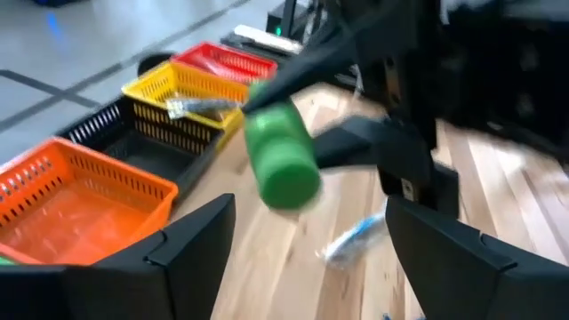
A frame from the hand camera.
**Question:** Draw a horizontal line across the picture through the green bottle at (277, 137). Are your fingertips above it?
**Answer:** no

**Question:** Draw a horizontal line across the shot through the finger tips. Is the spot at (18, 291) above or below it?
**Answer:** below

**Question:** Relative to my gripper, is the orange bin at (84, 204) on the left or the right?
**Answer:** left

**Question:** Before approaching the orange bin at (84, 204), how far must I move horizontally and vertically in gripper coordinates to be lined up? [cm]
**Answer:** left: 23.2, then down: 9.4

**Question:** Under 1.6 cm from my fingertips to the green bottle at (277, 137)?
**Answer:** no

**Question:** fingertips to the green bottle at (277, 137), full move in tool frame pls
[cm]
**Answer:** left: 1.3, then up: 2.7, then forward: 0.9

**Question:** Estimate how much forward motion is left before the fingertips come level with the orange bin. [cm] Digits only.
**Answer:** 18.1

